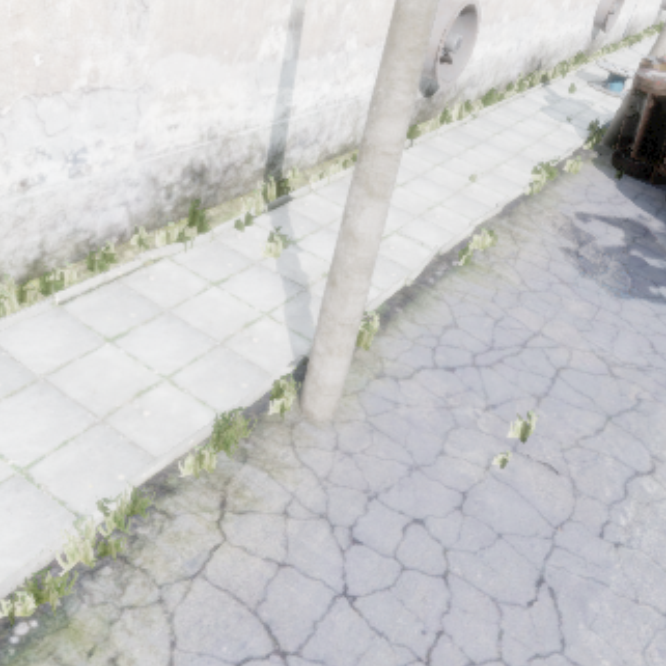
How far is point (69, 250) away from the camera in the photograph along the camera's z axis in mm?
9900

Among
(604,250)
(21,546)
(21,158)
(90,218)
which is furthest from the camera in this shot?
(604,250)

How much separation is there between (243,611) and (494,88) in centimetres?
2032

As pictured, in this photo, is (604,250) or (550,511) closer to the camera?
(550,511)

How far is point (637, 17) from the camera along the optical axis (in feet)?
124

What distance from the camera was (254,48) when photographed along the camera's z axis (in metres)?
11.0

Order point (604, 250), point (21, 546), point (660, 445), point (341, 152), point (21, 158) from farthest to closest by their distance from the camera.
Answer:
point (341, 152), point (604, 250), point (660, 445), point (21, 158), point (21, 546)

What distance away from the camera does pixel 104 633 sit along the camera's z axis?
5.99 meters

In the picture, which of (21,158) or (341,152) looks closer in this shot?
(21,158)

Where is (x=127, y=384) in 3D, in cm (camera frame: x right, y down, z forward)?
(-249, 61, 836)

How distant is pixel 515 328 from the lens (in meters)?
11.0

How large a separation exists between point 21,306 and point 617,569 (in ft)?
26.7

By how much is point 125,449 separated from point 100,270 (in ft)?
11.3

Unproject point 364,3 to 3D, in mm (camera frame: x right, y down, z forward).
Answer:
(650, -6665, 13060)

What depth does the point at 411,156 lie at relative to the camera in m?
16.2

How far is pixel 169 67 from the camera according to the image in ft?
31.9

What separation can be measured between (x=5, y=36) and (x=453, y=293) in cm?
747

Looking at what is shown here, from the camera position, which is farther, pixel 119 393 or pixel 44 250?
pixel 44 250

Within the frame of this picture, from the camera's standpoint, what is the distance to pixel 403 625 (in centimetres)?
651

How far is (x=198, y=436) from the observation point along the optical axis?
7.73m

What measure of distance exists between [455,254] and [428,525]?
6.47 metres

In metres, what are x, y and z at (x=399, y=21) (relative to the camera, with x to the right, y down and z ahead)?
(0.59, -2.73, 5.66)

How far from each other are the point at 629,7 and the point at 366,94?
27.7 m
